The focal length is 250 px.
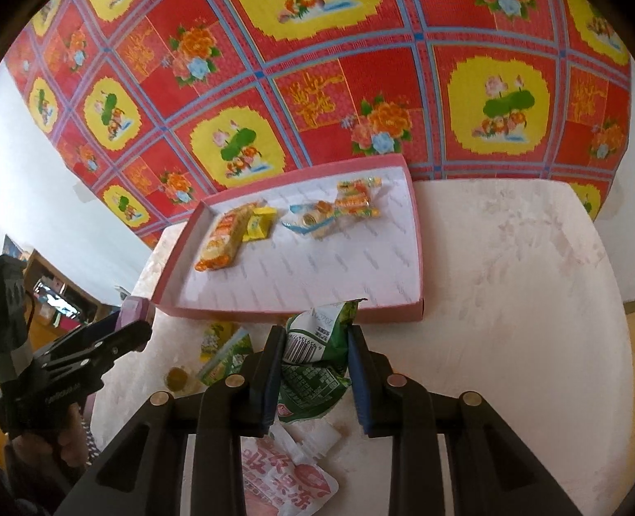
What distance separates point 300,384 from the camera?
0.098 meters

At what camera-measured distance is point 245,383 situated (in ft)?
0.244

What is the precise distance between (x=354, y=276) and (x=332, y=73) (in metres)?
0.185

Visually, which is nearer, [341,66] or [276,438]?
[276,438]

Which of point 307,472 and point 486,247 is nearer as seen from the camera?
point 307,472

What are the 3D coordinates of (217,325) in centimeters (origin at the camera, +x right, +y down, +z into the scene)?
(-9.0, 6.0, 20.9)

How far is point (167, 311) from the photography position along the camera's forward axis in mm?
248

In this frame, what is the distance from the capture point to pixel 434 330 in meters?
0.161

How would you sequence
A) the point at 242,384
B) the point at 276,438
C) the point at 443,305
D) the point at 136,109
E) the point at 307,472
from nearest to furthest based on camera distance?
the point at 242,384 → the point at 307,472 → the point at 276,438 → the point at 443,305 → the point at 136,109

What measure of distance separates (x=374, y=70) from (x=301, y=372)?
0.766 feet

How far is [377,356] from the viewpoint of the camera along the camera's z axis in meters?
0.093

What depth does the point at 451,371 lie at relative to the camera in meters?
0.139

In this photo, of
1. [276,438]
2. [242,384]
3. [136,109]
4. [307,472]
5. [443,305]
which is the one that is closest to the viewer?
[242,384]

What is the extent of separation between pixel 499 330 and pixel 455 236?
92 millimetres

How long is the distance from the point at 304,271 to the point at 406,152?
164mm

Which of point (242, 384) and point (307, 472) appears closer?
point (242, 384)

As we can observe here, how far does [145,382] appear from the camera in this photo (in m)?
0.216

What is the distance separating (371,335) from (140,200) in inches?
16.94

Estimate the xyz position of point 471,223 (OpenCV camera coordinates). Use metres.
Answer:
(0.141, -0.033, 0.200)

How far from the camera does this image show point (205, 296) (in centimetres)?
25.9

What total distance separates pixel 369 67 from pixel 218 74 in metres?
0.146

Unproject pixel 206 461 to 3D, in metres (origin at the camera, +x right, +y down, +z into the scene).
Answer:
(-0.027, 0.048, 0.041)

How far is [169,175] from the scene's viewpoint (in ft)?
1.016
